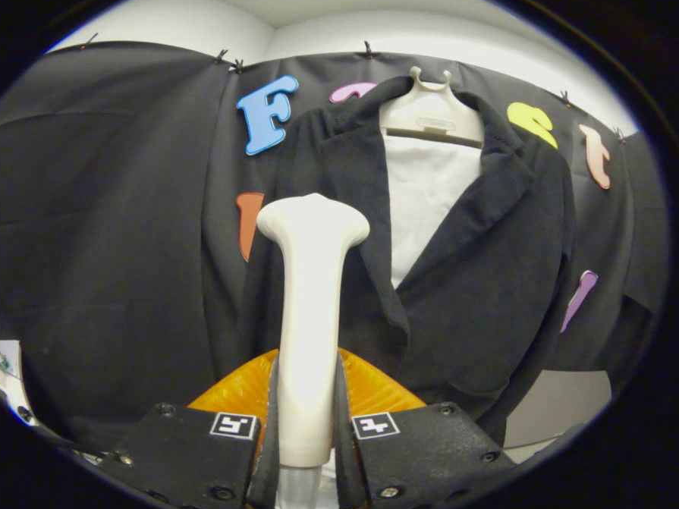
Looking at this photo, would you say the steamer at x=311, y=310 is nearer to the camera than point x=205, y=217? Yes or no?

Yes

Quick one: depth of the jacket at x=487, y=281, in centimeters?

About 22.3 centimeters

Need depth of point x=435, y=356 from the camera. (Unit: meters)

About 0.242 meters

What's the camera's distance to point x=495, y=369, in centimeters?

About 21.6 centimeters

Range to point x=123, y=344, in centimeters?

About 54.8 centimeters

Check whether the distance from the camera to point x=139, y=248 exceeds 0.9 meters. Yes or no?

No

